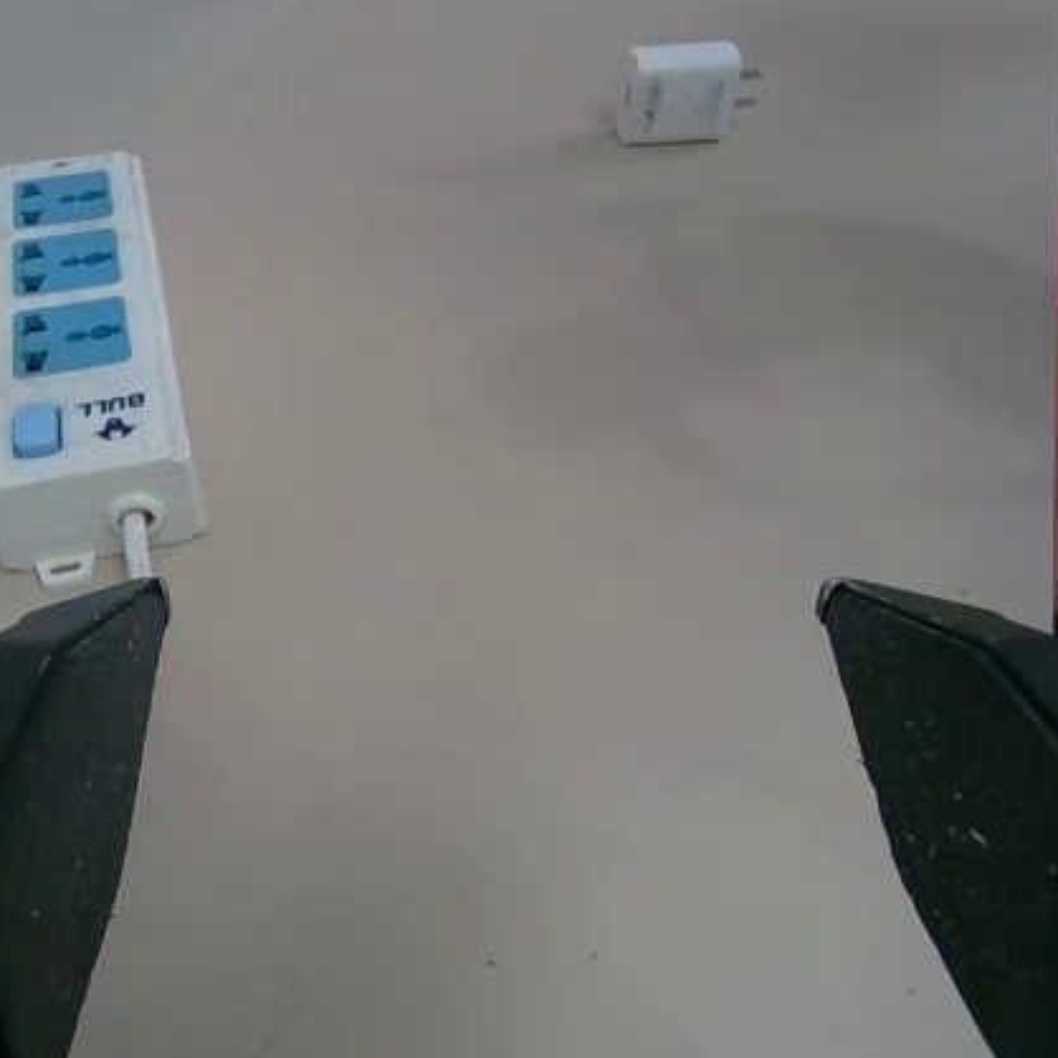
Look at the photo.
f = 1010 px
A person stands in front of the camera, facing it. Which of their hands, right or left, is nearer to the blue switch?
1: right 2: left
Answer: 1
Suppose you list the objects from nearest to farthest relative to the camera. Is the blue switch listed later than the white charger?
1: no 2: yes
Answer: 1
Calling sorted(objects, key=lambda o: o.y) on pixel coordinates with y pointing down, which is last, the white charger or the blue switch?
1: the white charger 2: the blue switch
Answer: 2
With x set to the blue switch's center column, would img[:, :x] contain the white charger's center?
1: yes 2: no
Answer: 2
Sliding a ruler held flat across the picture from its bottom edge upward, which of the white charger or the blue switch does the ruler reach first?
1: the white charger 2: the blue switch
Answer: 2
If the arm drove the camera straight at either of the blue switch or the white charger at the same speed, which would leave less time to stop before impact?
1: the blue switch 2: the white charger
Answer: 1
